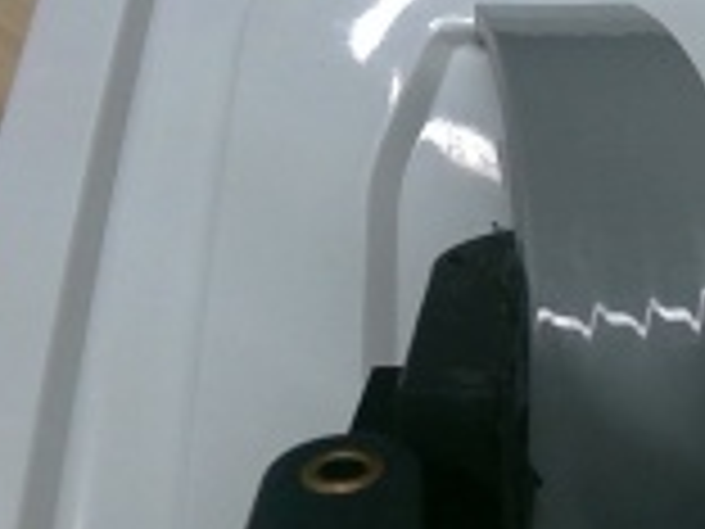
Operator: Please tell me the depth of pixel (x=589, y=196) as seen from the camera. Answer in m. Return JSON.
Robot: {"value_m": 0.091}
Operator: Measure the straight-line distance from pixel (x=693, y=486) to pixel (x=589, y=196). Answer in m. Return JSON.
Robot: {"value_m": 0.028}
Operator: Give me the range from the camera to pixel (x=693, y=486). Answer in m. Return JSON.
Robot: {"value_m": 0.081}
Operator: Report the depth value at pixel (x=485, y=273). Answer in m. Return JSON.
Robot: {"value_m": 0.092}
Operator: If I'm looking through this camera, how far away is pixel (x=594, y=183), in m? Return JSON.
Robot: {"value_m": 0.091}
Operator: Pixel (x=277, y=246) is how far from the camera, in m? Return JSON.
Robot: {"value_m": 0.154}
Operator: What depth would a depth sensor at the camera report for pixel (x=155, y=232), in m? Return JSON.
Robot: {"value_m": 0.161}
